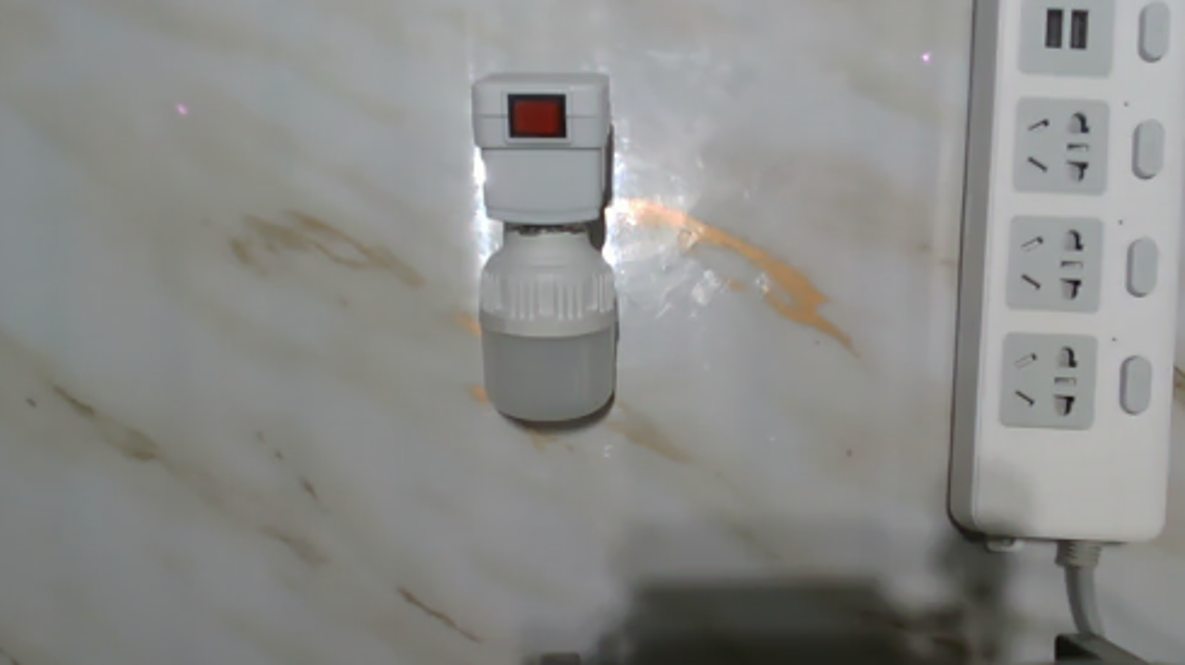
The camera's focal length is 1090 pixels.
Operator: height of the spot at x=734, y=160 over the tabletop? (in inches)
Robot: 0.0 in
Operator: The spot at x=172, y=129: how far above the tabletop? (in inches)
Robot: 0.0 in
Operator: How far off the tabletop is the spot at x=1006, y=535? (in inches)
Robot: 1.0 in
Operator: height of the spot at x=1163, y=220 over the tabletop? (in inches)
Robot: 1.3 in
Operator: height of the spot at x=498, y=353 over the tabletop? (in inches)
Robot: 1.6 in
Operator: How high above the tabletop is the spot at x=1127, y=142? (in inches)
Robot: 1.3 in
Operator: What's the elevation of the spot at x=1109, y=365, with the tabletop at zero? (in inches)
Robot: 1.2 in
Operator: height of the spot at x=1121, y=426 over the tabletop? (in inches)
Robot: 1.2 in
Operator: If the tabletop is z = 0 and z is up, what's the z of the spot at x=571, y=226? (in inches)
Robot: 2.0 in
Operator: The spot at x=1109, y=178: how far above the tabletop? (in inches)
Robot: 1.3 in
